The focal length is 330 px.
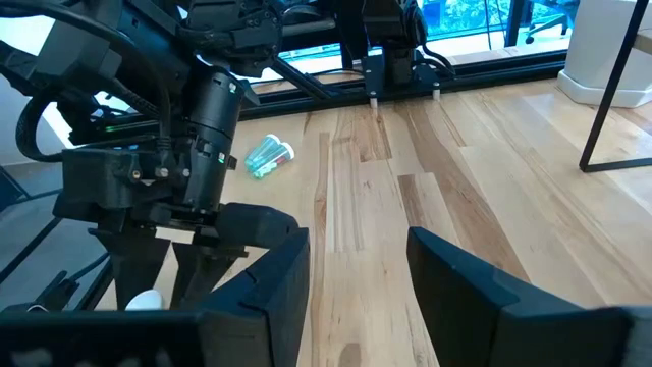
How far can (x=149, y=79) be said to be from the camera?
0.197 m

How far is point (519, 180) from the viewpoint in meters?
0.370

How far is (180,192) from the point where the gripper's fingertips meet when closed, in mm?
151

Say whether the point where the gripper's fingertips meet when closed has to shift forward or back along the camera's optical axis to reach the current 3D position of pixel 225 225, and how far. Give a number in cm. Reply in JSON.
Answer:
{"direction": "forward", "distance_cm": 12.1}

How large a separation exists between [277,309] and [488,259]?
0.922 ft

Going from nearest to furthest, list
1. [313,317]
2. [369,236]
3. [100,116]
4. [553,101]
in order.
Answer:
1. [313,317]
2. [369,236]
3. [553,101]
4. [100,116]

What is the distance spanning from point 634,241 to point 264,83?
25.60 inches

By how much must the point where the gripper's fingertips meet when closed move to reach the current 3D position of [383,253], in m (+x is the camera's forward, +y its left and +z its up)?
(0.210, -0.039, -0.050)

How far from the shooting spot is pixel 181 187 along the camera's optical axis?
8.35 inches

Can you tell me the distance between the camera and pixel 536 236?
308 mm

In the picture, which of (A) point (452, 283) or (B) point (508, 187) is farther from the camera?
(B) point (508, 187)

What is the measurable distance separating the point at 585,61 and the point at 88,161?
0.581 m

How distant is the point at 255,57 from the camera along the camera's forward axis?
241 mm

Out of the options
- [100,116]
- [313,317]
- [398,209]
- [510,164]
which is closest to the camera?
[313,317]

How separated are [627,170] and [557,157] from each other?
0.065 meters

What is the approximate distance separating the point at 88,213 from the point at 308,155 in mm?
306

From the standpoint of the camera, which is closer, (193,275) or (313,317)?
(193,275)

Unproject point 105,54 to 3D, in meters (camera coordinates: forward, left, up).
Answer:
(0.179, 0.125, 0.071)

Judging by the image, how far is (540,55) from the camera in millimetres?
593

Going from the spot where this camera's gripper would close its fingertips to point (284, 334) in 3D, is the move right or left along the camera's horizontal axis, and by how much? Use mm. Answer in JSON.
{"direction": "left", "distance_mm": 21}

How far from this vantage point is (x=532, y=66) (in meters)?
0.565

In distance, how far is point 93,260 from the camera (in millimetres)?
355

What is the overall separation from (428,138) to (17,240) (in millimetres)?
2353

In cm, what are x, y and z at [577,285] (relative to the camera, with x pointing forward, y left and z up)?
(26.3, -19.7, -8.3)

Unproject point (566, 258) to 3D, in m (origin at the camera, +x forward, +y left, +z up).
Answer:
(0.284, -0.204, -0.066)

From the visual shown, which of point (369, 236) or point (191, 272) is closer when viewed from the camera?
point (191, 272)

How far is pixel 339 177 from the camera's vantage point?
0.427m
